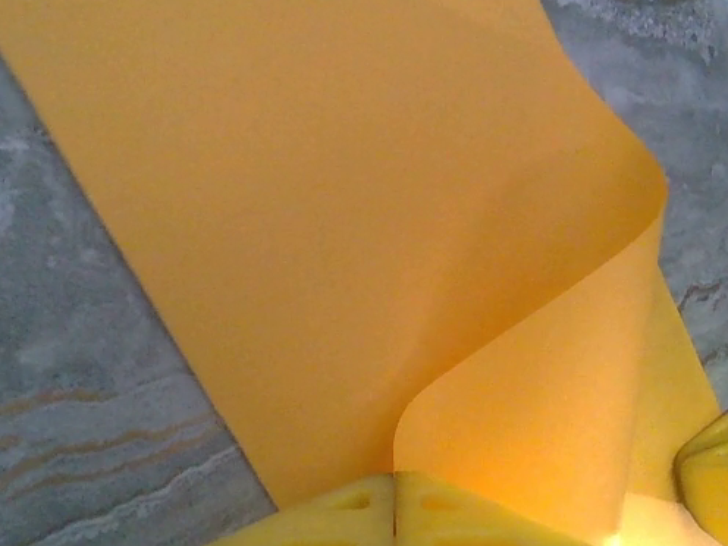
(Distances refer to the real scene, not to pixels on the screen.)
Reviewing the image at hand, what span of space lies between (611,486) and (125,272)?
10.4 centimetres

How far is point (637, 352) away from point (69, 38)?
0.395 feet

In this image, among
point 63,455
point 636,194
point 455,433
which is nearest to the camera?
point 63,455

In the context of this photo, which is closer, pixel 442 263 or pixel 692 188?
pixel 442 263

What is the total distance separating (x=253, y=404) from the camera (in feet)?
0.30

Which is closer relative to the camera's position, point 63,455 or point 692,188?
point 63,455

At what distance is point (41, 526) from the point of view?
79mm

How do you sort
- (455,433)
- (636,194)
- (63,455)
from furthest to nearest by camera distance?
(636,194) → (455,433) → (63,455)

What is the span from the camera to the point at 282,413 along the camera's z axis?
0.300 ft

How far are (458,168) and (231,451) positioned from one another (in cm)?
6.2

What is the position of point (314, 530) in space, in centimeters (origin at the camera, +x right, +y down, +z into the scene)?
(-0.6, 3.2, 7.1)

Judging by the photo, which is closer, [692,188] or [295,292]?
[295,292]

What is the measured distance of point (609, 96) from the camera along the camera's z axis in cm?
12.9

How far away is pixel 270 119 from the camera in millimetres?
92

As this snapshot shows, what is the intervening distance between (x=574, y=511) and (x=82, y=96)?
11.4 cm

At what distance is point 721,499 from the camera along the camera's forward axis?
0.376 feet

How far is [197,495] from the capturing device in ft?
0.28

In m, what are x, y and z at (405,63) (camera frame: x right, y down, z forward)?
(0.007, -0.037, 0.102)

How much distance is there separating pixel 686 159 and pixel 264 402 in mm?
116

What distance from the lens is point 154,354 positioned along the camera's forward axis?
86 mm

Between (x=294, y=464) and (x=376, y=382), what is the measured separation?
1.9cm

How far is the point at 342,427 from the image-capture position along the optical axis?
94 mm

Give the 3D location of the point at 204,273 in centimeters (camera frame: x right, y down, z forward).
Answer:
(-2.4, 0.0, 8.8)
